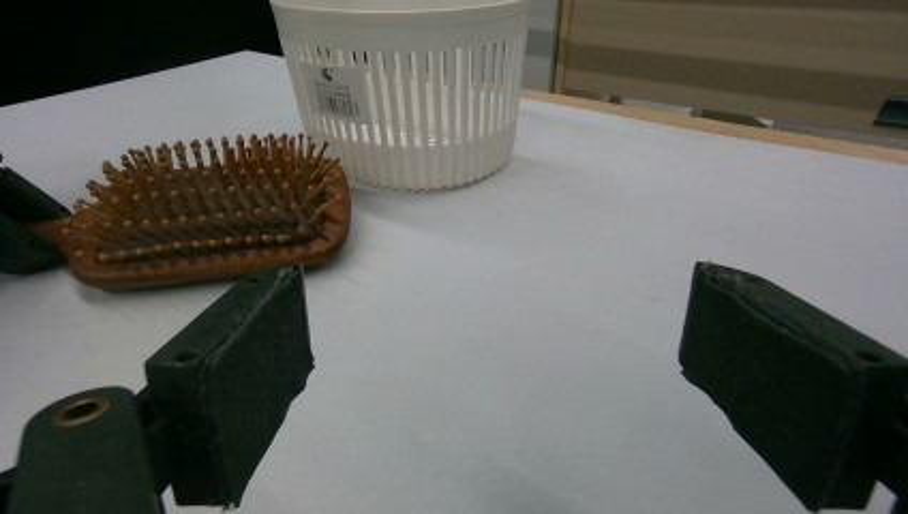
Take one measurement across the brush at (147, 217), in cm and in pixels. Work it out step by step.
Actual size ≈ 15.1 cm
Opposite edges: (39, 231), (347, 192)
Size in the image = √((347 - 39)² + (231 - 192)²) = 310 px
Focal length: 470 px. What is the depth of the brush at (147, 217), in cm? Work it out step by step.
Depth = focal length · actual size / size in the image = 470 · 15.1 / 310 = 22.9 cm
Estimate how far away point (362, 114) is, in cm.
25.5
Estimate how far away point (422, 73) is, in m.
0.238
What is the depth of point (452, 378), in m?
0.168
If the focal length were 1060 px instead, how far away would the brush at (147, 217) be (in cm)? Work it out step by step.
Depth = focal length · actual size / size in the image = 1060 · 15.1 / 310 = 51.6 cm
